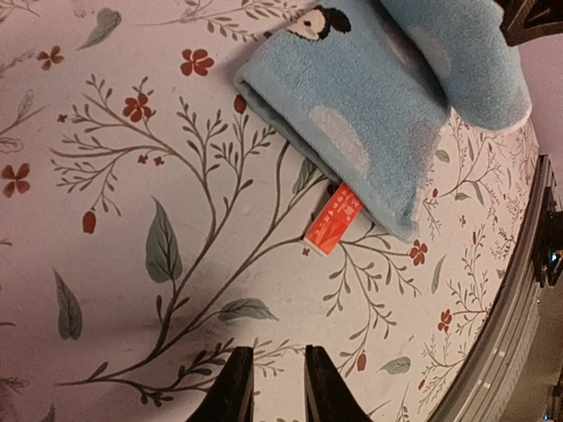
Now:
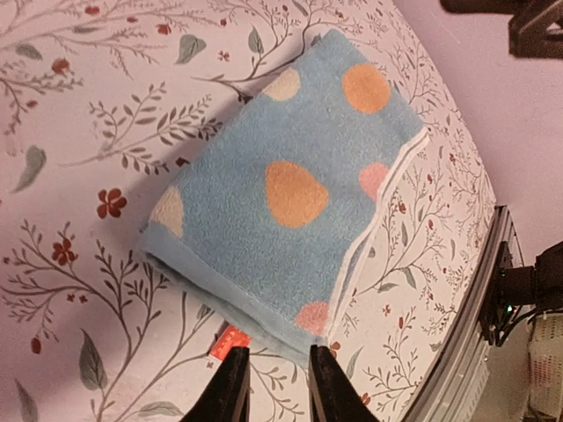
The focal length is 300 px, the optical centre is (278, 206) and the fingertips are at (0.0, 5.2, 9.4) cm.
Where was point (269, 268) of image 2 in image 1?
[367, 131]
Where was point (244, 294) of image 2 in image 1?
[345, 160]
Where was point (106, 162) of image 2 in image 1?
[190, 25]
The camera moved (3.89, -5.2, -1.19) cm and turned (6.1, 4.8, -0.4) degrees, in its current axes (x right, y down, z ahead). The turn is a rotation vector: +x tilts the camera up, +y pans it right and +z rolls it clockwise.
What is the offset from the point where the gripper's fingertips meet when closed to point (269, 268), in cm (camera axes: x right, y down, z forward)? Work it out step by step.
Match in image 1: (367, 131)
Lens distortion: small
With the camera's turn undone = (367, 131) rotated by (-6.1, -4.8, 0.4) degrees = (339, 166)
Shift in y = 166 - 268 = -102 px
Pixels from centre = 166 - 206 = -40 px
Depth = (focal length * move down - pixels from centre * move ahead) / shift = (300 * (-5.2) - (-40) * (-1.19)) / (-102) = (-1560 - 47.6) / (-102) = -1607.6 / (-102) = 15.8 cm
Right of the camera = (x - centre x) * depth / focal length = (269 - 278) * 15.8 / 300 = -0.5 cm
Down from the camera = (y - centre y) * depth / focal length = (268 - 206) * 15.8 / 300 = 3.3 cm
From the fingertips = (right, down, depth) - fingertips = (-0.5, 3.3, 15.8) - (0.0, 5.2, 9.4) = (-0.5, -1.9, 6.4) cm
If I closed now, would that point be between the fingertips? no
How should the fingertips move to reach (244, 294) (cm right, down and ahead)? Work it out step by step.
Match in image 1: (345, 160)
Lens distortion: small
With the camera's turn undone = (345, 160) rotated by (-6.1, -4.8, 0.4) degrees = (319, 193)
Shift in y = 193 - 294 = -101 px
Pixels from centre = 193 - 206 = -13 px
Depth = (focal length * move down - pixels from centre * move ahead) / shift = (300 * (-5.2) - (-13) * (-1.19)) / (-101) = (-1560 - 15.47) / (-101) = -1575.47 / (-101) = 15.6 cm
Right of the camera ≈ -1.9 cm
Down from the camera ≈ 4.7 cm
From the fingertips = (right, down, depth) - fingertips = (-1.9, 4.7, 15.6) - (0.0, 5.2, 9.4) = (-1.9, -0.5, 6.2) cm
If I closed now, would that point be between the fingertips? no
